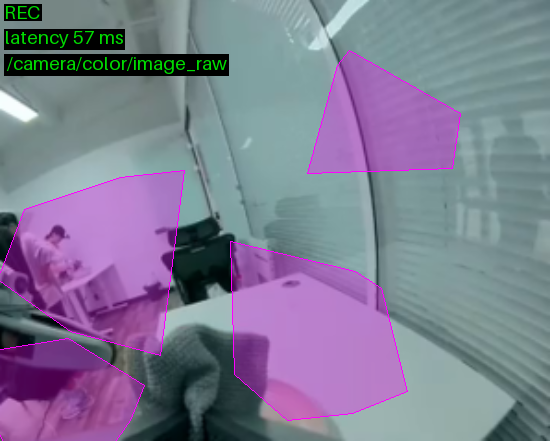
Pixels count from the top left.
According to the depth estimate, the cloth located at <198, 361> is 2.9 inches from the camera.
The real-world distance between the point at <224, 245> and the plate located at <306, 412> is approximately 48.8 inches.
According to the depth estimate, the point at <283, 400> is 11.8 inches from the camera.
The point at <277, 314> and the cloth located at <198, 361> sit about 23.3 inches from each other.
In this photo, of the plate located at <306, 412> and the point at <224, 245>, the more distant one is the point at <224, 245>.
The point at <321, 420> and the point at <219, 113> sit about 62.7 inches from each other.
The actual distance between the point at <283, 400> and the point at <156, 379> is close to 12.9 inches.
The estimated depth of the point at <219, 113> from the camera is 57.5 inches.
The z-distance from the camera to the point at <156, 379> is 2.6 inches.
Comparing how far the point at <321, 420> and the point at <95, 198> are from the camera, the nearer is the point at <321, 420>.
